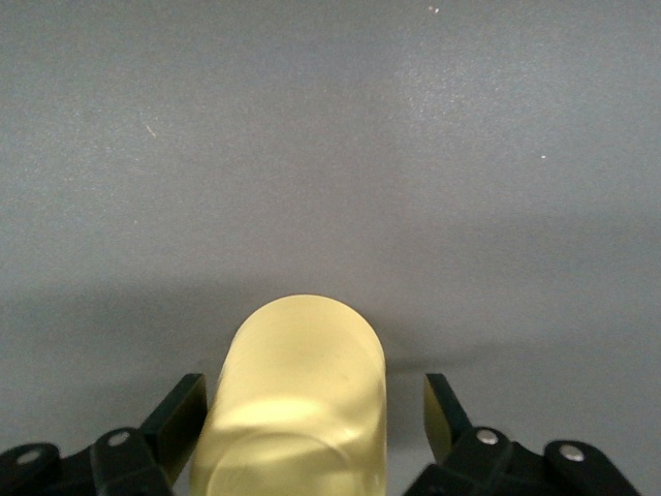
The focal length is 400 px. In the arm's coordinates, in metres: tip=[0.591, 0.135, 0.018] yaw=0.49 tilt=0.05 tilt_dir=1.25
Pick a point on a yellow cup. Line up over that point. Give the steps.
Yellow cup: at (306, 372)
Where the gripper would land: (306, 395)
Gap right in the image: about 0.001 m
Gap up in the image: about 0.023 m
Image right, in the arm's axes = (cos(yaw), sin(yaw)) = (cos(0.49), sin(0.49)) = (0.882, 0.471)
Image up, in the arm's axes = (-sin(yaw), cos(yaw)) = (-0.471, 0.882)
Move = gap right * image right + gap up * image up = 0.001 * (0.882, 0.471) + 0.023 * (-0.471, 0.882) = (-0.010, 0.021) m
Goal = tip + move = (0.591, 0.135) + (-0.010, 0.021) = (0.581, 0.156) m
Distance to move = sqrt((-0.010)^2 + 0.021^2) = 0.023 m
Lined up to begin with (within 0.02 m)? 0.023 >= 0.02, so no
